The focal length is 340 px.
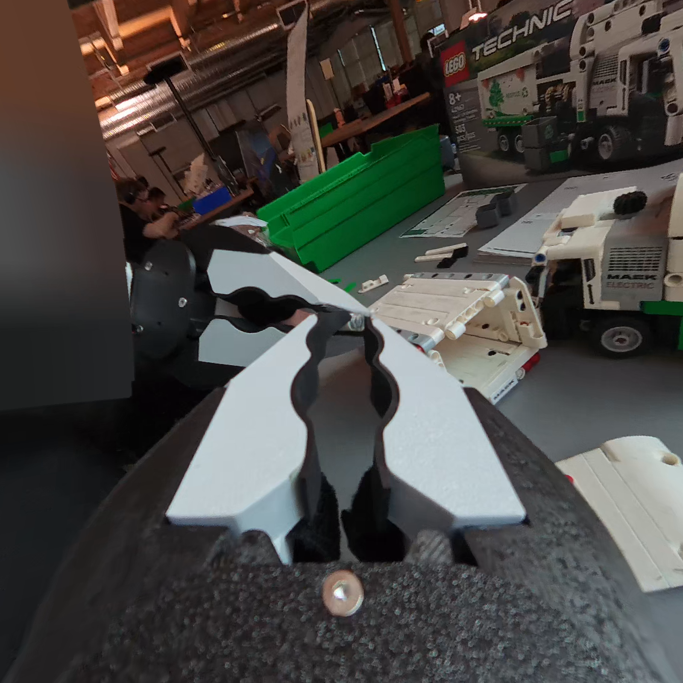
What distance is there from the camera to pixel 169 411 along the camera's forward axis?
32.6 centimetres

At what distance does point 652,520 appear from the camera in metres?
0.125

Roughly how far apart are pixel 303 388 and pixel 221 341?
105 mm

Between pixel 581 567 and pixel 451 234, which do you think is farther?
pixel 451 234

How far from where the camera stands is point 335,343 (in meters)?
0.161

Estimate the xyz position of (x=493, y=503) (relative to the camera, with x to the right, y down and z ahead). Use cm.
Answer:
(2.9, 3.1, 6.3)

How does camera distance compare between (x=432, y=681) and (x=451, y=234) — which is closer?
(x=432, y=681)

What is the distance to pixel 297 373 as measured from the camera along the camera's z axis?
99mm

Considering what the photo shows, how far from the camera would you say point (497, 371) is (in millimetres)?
209

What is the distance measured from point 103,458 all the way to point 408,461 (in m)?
0.287

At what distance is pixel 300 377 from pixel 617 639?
7.9 centimetres

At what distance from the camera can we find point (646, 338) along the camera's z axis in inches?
7.23

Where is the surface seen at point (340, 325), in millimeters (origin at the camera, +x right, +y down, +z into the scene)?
(0, -6, 155)

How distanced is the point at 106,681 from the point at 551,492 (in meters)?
0.075

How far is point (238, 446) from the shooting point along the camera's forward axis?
7.7 centimetres

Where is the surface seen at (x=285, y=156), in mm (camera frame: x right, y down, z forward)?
(-508, -1692, 3273)

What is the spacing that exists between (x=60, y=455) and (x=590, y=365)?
0.354 metres

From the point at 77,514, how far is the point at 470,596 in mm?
268

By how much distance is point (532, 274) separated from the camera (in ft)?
0.632

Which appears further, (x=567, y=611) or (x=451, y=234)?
(x=451, y=234)

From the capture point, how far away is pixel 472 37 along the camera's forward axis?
0.429m
